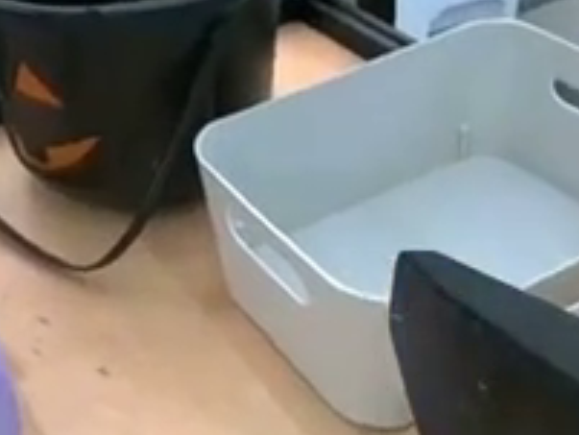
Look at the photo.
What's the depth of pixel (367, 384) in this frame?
14.9 in
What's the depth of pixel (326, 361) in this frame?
15.4 in
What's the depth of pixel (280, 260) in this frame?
15.3 in
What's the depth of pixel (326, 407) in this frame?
16.1 in
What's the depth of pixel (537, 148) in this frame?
20.2 in
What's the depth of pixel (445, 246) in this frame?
19.1 in
